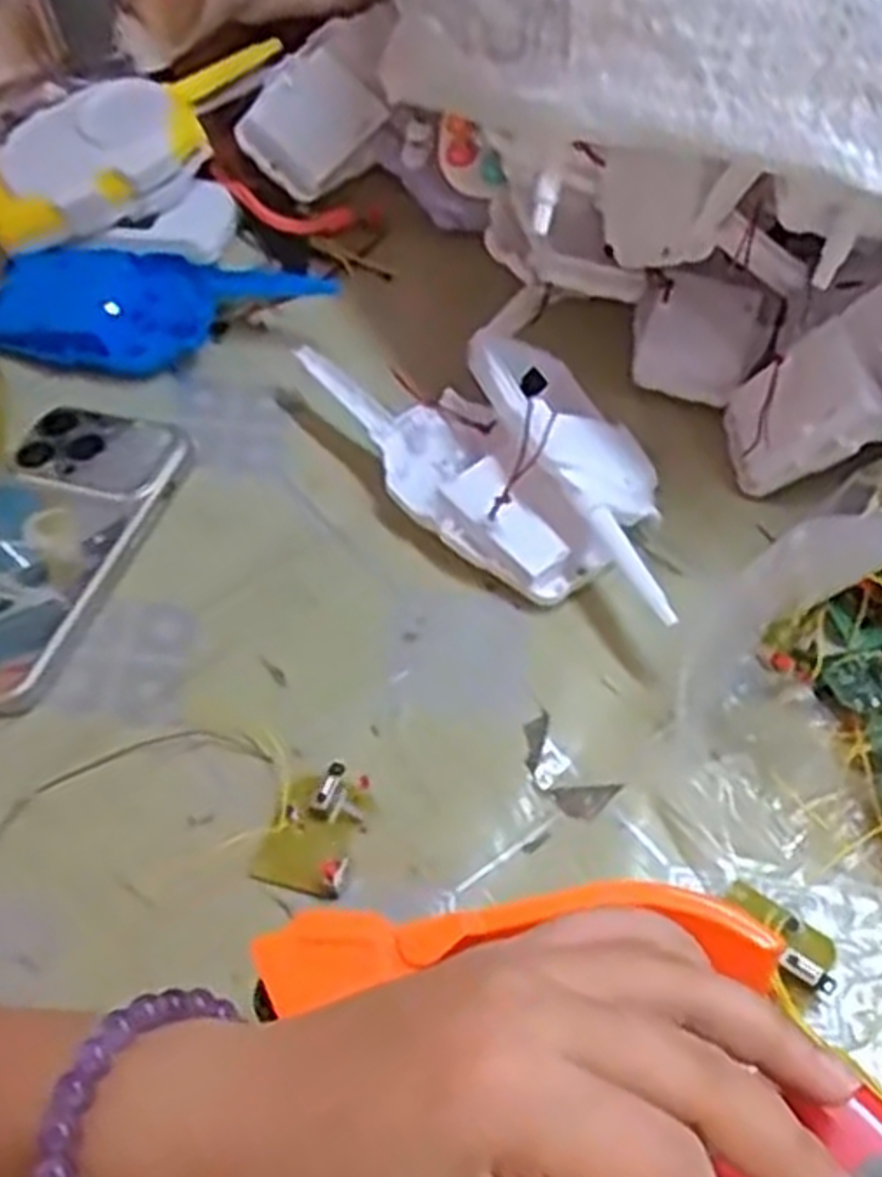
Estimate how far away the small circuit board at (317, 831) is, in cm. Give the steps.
Edges: (337, 761), (293, 893)
Real span ≈ 4.8 cm
Span in the image = √((337 - 293)² + (893 - 761)²) = 139 px
Focal length ≈ 1150 px
Depth = focal length · real span / span in the image = 1150 · 4.8 / 139 = 39.7 cm
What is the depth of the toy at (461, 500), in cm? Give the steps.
Edges: (295, 351), (675, 623)
Real span ≈ 19.1 cm
Span in the image = √((675 - 295)² + (623 - 351)²) = 467 px
Depth = focal length · real span / span in the image = 1150 · 19.1 / 467 = 47.0 cm
